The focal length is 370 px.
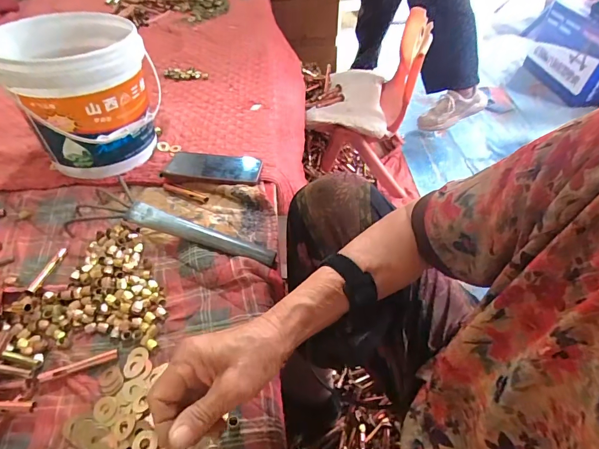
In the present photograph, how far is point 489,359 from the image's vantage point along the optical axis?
30.8cm

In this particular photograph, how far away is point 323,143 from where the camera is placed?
120.7 centimetres

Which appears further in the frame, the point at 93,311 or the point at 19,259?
the point at 19,259

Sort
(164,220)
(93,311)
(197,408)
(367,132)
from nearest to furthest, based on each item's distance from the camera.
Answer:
(197,408) → (93,311) → (164,220) → (367,132)

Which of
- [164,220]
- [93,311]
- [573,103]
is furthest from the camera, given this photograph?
[573,103]

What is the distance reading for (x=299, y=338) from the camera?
1.050 ft

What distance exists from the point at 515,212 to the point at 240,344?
0.235m

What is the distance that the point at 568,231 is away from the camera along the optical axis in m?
0.238

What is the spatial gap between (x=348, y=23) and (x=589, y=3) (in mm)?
1367

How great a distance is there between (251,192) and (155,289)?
0.660 ft

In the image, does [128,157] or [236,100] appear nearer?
[128,157]

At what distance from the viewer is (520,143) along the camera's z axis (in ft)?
5.238

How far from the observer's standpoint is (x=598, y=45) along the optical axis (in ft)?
5.170

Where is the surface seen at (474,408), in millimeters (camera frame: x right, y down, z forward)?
(150, 159, 319)

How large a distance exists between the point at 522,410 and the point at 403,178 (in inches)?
45.23

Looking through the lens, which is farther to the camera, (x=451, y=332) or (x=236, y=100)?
(x=236, y=100)

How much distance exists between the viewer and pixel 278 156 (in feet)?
2.313

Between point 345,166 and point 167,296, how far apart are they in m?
0.951

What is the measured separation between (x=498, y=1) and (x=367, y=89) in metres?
1.718

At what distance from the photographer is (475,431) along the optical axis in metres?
0.308

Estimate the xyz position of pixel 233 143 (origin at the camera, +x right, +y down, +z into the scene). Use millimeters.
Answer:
(-126, -153, 697)

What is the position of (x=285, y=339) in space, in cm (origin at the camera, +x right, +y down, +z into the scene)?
(-1.2, 9.7, 30.9)

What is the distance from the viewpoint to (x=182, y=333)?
0.444 m
